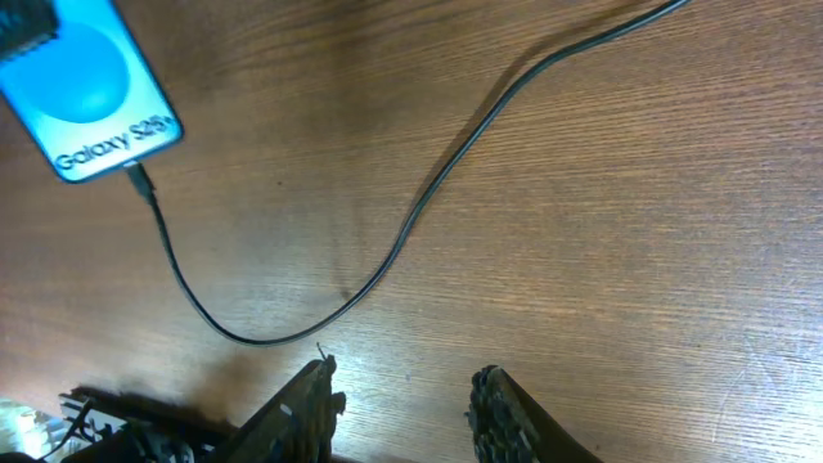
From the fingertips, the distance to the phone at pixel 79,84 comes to 26.7 cm.
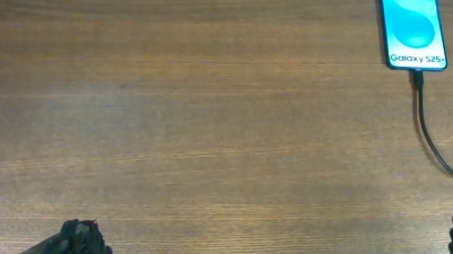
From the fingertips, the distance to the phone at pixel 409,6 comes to 45.0 cm.
